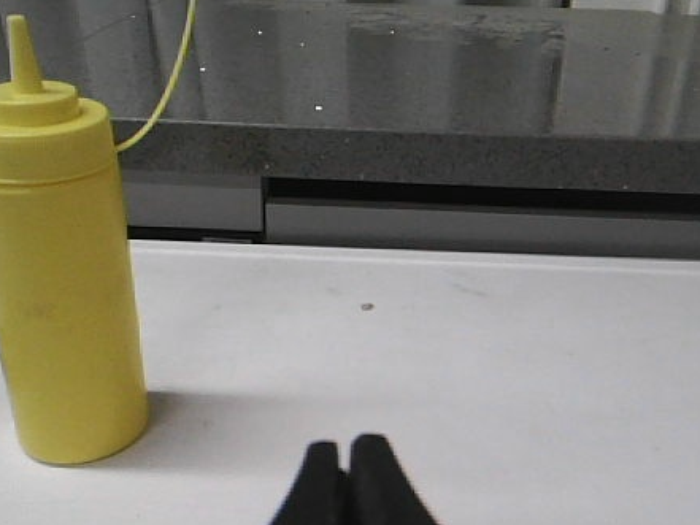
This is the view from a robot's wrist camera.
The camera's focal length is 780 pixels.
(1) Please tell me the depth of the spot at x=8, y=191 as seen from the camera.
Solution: About 30.6 centimetres
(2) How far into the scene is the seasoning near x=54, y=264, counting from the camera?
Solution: About 32.2 centimetres
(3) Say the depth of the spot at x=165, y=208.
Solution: About 60.5 centimetres
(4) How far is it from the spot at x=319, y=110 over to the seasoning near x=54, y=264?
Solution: About 31.4 centimetres
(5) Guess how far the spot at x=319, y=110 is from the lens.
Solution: About 59.6 centimetres
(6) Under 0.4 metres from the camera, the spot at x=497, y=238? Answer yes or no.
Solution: No
